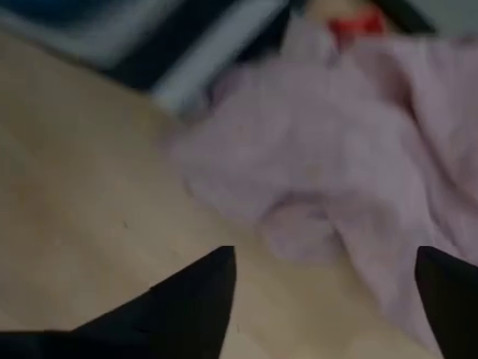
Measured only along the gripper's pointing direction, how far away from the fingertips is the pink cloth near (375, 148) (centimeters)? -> 18.4 centimeters
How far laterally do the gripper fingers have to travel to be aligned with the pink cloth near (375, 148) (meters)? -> Right by 0.055 meters
